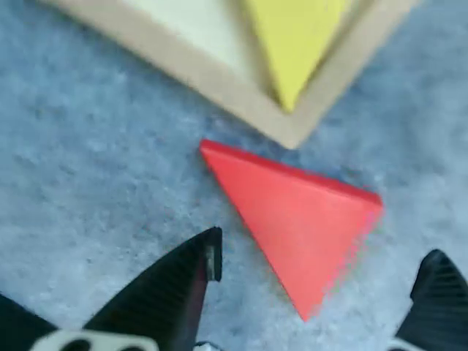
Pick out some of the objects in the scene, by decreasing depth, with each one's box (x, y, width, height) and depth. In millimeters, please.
1. red triangle block: [200, 140, 182, 180], 118 mm
2. wooden tray: [42, 0, 376, 148], 96 mm
3. yellow triangle block: [246, 0, 104, 112], 89 mm

